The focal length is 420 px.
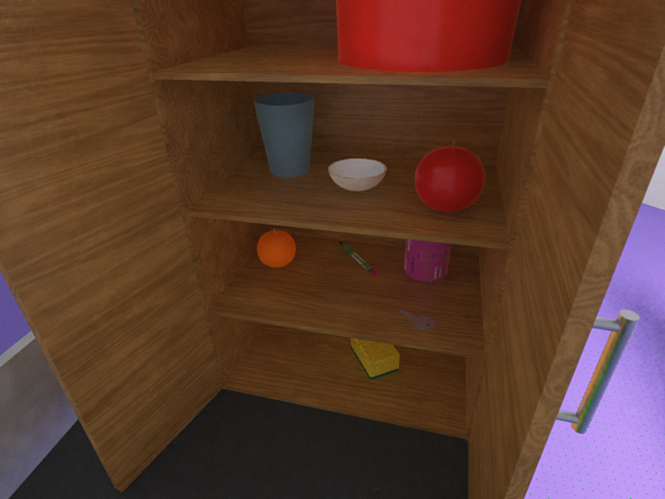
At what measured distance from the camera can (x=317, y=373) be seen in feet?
2.40

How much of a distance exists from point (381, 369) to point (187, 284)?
0.35 meters

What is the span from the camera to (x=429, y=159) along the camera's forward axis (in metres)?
0.49

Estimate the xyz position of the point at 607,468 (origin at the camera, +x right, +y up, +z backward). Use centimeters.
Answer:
(98.8, -78.8, -150.0)

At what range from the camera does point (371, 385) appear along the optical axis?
0.70m

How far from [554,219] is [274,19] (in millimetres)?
516

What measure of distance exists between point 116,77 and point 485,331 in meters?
0.52

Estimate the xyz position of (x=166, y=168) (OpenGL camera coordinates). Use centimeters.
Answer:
(-19.9, 9.7, -50.2)

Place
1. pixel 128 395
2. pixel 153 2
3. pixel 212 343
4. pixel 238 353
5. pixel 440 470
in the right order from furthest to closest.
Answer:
pixel 238 353 > pixel 212 343 > pixel 440 470 > pixel 128 395 > pixel 153 2

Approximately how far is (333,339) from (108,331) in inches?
16.42

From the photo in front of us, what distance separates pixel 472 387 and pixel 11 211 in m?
0.60

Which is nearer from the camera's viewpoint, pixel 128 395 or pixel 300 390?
pixel 128 395

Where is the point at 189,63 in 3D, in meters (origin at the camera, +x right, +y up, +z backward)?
(-0.173, 0.224, -0.503)

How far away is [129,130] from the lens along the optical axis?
448mm

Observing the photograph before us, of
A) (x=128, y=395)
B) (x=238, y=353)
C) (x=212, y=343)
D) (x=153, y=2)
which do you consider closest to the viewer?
(x=153, y=2)

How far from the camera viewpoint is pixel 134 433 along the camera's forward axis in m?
0.56

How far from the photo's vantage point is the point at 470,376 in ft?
2.13

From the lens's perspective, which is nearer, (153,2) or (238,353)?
(153,2)

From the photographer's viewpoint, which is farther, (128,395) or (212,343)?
(212,343)

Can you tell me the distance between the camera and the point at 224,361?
27.54 inches

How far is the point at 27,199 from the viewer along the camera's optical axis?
377mm

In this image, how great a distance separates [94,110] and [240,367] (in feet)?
1.60

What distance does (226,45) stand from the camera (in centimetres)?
59.2
